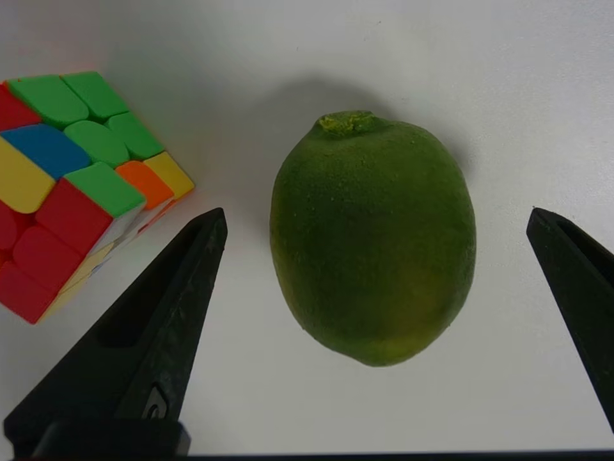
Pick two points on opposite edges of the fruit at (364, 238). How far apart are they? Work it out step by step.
True size ≈ 6.0 cm
Edge pixels: (270, 238), (476, 238)
Size in pixels = 476 - 270 = 206 px
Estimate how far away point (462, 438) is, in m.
0.216
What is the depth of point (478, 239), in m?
0.174
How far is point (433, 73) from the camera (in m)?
0.149
